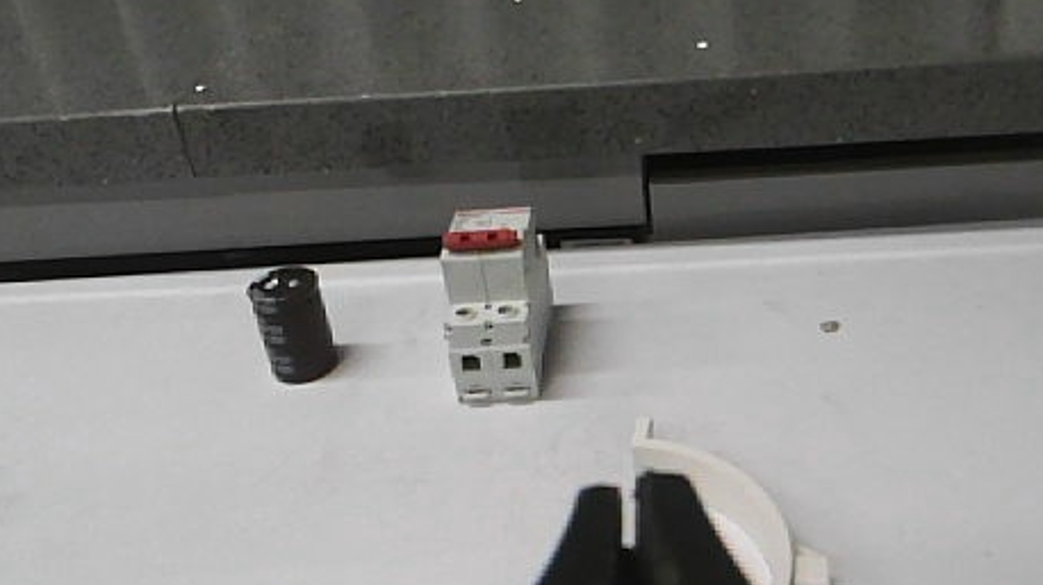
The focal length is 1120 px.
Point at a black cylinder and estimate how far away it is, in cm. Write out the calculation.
Location: (283, 297)
Opposite edges: (277, 268), (311, 382)
Span in pixels = √((311 − 277)² + (382 − 268)²) = 119 px
True span ≈ 5.3 cm
Depth = focal length × true span / span in pixels = 1120 × 5.3 / 119 = 49.9 cm
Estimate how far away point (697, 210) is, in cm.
58.5
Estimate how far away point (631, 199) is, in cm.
58.4
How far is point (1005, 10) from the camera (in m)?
0.58
